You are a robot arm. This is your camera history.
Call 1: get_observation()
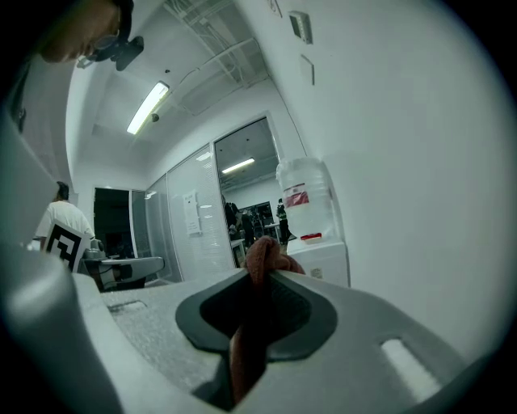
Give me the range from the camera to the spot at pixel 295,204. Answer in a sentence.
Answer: I'd estimate 23.5 inches.
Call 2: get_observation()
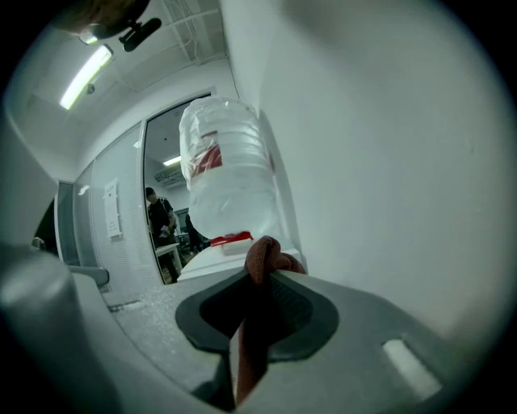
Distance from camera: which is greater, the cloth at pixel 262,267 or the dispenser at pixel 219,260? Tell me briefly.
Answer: Looks like the dispenser.
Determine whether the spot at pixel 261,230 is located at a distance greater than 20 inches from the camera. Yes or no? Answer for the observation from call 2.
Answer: No
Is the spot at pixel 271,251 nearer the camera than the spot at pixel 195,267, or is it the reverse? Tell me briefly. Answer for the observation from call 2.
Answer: The spot at pixel 271,251, by the look of it.
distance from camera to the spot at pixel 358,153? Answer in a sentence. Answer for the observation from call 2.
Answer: Its depth is about 3.0 inches.
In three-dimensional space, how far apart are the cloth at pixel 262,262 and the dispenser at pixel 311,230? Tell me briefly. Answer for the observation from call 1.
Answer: About 21.1 inches.
